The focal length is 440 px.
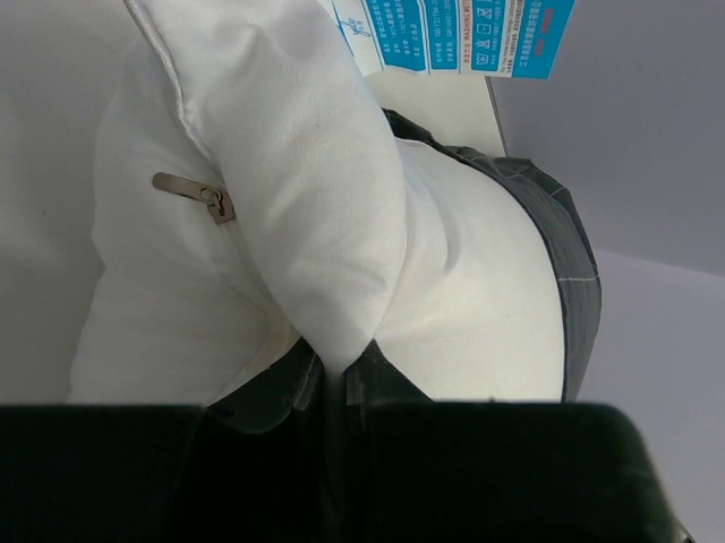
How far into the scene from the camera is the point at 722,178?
605mm

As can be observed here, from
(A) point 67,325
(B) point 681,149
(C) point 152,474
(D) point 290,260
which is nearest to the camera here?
(C) point 152,474

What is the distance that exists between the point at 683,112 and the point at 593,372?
60.7 cm

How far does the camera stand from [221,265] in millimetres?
139

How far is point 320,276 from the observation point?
12.6 centimetres

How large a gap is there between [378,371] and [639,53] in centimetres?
54.3

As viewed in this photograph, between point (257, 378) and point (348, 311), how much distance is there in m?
0.036

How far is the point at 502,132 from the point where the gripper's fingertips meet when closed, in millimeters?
644

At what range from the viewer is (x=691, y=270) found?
3.020 feet

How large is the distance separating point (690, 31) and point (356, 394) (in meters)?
0.535

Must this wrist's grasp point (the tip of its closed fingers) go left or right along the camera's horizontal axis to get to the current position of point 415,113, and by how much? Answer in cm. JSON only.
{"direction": "right", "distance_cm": 6.0}

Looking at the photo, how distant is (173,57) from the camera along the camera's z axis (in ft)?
0.410

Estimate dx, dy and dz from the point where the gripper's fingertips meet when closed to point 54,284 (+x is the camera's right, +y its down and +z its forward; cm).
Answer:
(-12.7, -1.4, 4.3)

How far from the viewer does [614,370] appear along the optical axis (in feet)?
3.084

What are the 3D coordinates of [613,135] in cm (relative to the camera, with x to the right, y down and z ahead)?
(35.5, -20.0, 60.9)

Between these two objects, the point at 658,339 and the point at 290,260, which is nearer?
the point at 290,260

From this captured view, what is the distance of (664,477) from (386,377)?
3.378 ft

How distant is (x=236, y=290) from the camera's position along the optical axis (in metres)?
0.140

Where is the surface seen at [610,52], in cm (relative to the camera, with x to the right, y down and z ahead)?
(27.7, -24.9, 48.1)

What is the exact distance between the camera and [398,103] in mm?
391

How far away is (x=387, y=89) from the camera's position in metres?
0.372

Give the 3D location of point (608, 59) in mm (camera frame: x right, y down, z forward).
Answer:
(281, -246, 490)

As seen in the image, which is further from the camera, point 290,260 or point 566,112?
point 566,112

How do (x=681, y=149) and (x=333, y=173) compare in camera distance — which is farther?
(x=681, y=149)

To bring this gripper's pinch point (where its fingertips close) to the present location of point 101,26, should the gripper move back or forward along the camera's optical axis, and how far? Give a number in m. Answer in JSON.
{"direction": "forward", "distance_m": 0.034}

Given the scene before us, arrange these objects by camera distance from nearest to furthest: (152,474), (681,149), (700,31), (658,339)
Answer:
1. (152,474)
2. (700,31)
3. (681,149)
4. (658,339)

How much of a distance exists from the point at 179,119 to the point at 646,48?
1.707ft
